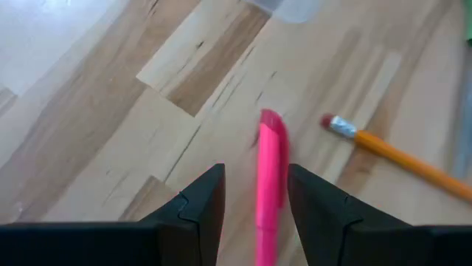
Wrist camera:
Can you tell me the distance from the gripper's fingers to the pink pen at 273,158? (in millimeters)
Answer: 21
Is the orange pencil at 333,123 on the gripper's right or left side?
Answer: right
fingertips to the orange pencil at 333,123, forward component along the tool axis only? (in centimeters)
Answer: 4
